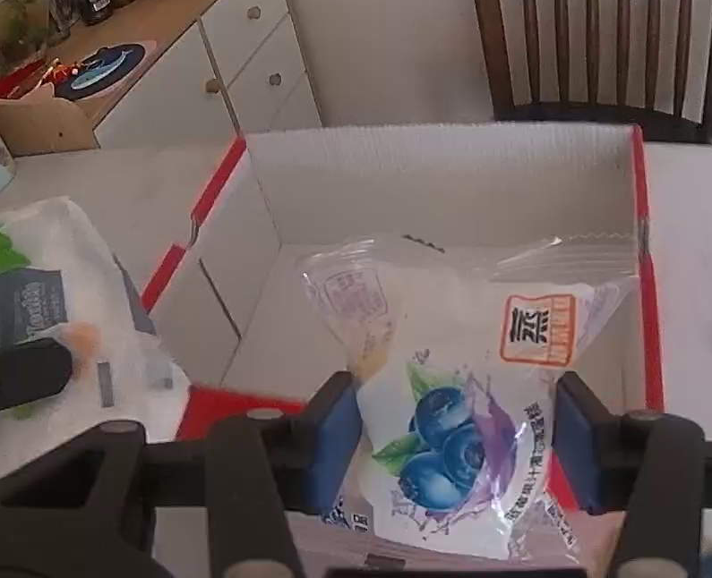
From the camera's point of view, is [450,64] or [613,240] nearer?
[613,240]

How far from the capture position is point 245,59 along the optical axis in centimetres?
106.5

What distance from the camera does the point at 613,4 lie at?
994 mm

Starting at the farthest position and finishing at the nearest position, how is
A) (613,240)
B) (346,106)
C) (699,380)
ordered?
(346,106) > (613,240) > (699,380)

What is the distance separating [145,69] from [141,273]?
387 millimetres

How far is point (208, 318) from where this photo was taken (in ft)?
1.451

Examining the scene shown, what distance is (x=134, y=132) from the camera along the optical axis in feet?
2.691

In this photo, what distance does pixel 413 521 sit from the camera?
0.139 metres

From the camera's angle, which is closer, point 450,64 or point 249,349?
point 249,349

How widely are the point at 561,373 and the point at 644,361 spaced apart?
0.164 metres

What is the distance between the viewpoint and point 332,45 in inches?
49.59

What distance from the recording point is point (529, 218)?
458mm

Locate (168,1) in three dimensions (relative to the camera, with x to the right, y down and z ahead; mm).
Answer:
(-318, -455, 986)

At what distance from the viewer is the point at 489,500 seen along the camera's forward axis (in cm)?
13.6

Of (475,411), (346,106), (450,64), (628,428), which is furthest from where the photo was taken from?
(346,106)

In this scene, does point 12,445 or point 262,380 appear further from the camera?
point 262,380

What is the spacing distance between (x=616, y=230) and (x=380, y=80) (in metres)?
0.937

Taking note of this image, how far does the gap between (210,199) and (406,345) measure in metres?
0.322

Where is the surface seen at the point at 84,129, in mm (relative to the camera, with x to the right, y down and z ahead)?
(-330, -182, 738)

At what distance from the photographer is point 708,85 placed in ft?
3.170

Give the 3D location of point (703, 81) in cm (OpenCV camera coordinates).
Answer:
(58.8, -35.2, 99.0)

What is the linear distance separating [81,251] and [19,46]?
0.840 metres

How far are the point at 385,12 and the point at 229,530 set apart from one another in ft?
4.044
